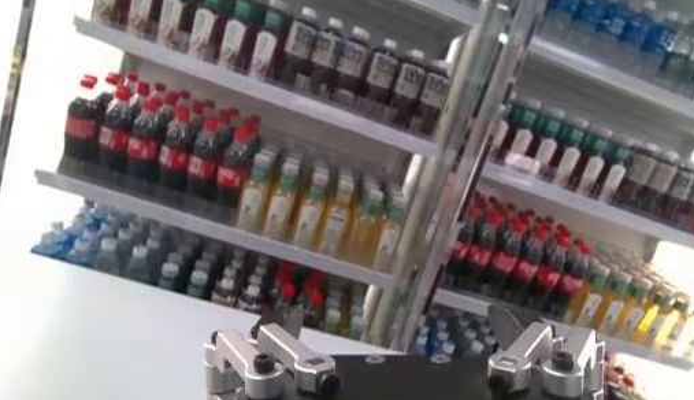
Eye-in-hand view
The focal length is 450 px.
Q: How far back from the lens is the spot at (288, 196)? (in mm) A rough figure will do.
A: 1133 millimetres
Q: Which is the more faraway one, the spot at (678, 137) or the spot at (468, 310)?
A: The spot at (678, 137)
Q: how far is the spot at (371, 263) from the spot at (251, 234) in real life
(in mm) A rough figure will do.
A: 316 millimetres
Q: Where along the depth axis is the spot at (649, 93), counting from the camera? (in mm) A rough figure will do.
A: 1144 millimetres
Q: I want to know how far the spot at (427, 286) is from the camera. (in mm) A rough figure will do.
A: 1084 millimetres
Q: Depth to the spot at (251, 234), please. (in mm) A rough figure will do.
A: 1121 millimetres
